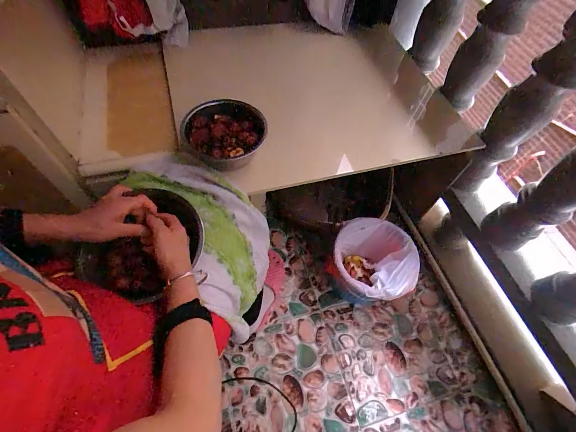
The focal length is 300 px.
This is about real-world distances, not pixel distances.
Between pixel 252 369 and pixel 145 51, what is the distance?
0.86 meters

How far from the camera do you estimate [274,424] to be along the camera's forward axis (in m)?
0.74

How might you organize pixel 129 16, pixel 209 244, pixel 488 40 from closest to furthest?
pixel 209 244 < pixel 129 16 < pixel 488 40

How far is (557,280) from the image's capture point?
26.69 inches

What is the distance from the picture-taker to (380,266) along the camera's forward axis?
0.82 meters

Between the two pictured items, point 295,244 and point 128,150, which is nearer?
point 128,150

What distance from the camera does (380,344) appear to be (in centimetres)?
85.4

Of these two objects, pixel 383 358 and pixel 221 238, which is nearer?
pixel 221 238

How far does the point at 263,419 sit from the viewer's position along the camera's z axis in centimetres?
74.4

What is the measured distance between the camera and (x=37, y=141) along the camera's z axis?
0.52m

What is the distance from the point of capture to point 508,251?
0.79m

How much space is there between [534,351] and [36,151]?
1.26 meters

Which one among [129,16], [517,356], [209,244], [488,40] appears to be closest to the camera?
[209,244]

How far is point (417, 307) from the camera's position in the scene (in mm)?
919

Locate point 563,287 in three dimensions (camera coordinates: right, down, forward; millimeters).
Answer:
(609, 158, 661)

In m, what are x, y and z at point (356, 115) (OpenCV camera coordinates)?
(0.305, -0.447, 1.328)

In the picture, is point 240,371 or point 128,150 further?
point 240,371

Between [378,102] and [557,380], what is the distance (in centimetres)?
105.5

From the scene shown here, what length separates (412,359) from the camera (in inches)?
32.98

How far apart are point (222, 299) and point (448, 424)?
2.277 feet

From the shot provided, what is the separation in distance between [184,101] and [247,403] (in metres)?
0.88

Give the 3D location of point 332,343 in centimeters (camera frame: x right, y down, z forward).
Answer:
(12.6, 35.9, 84.0)

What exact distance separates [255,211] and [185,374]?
34.3cm
